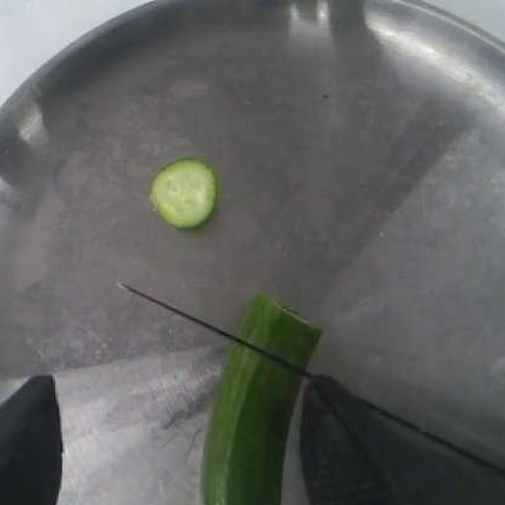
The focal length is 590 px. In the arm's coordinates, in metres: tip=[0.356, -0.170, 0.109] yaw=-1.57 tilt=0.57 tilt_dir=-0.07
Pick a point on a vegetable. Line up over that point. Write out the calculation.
Vegetable: pixel (244, 450)
Spot straight below the gripper: (167, 405)
Offset right in the picture ~ 0.021 m
Offset up in the picture ~ -0.011 m
Picture right, in the arm's axes = (cos(yaw), sin(yaw)) = (cos(-1.57), sin(-1.57)) = (0.001, -1.000)
Picture up, in the arm's axes = (-sin(yaw), cos(yaw)) = (1.000, 0.001)
Move = offset right * picture right + offset up * picture up = 0.021 * (0.001, -1.000) + (-0.011) * (1.000, 0.001) = (-0.011, -0.021) m
Goal = tip + move = (0.356, -0.170) + (-0.011, -0.021) = (0.345, -0.191) m
Distance to move = sqrt((-0.011)**2 + (-0.021)**2) = 0.024 m
Lined up before the move (within 0.02 m)? 0.024 >= 0.02, so no
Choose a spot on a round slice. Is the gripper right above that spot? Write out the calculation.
Round slice: pixel (182, 194)
Spot straight below the gripper: (167, 405)
Offset right in the picture ~ 0.004 m
Offset up in the picture ~ 0.073 m
Picture right, in the arm's axes = (cos(yaw), sin(yaw)) = (cos(-1.57), sin(-1.57)) = (0.001, -1.000)
Picture up, in the arm's axes = (-sin(yaw), cos(yaw)) = (1.000, 0.001)
Move = offset right * picture right + offset up * picture up = 0.004 * (0.001, -1.000) + 0.073 * (1.000, 0.001) = (0.073, -0.004) m
Goal = tip + move = (0.356, -0.170) + (0.073, -0.004) = (0.429, -0.174) m
Distance to move = sqrt(0.073**2 + (-0.004)**2) = 0.073 m
Lined up (within 0.02 m)? 0.073 >= 0.02, so no
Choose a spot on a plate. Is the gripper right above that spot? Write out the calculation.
Plate: pixel (380, 143)
Spot straight below the gripper: (167, 405)
Offset right in the picture ~ 0.078 m
Offset up in the picture ~ 0.095 m
Picture right, in the arm's axes = (cos(yaw), sin(yaw)) = (cos(-1.57), sin(-1.57)) = (0.001, -1.000)
Picture up, in the arm's axes = (-sin(yaw), cos(yaw)) = (1.000, 0.001)
Move = offset right * picture right + offset up * picture up = 0.078 * (0.001, -1.000) + 0.095 * (1.000, 0.001) = (0.095, -0.078) m
Goal = tip + move = (0.356, -0.170) + (0.095, -0.078) = (0.451, -0.248) m
Distance to move = sqrt(0.095**2 + (-0.078)**2) = 0.123 m
Lined up (within 0.02 m)? 0.123 >= 0.02, so no
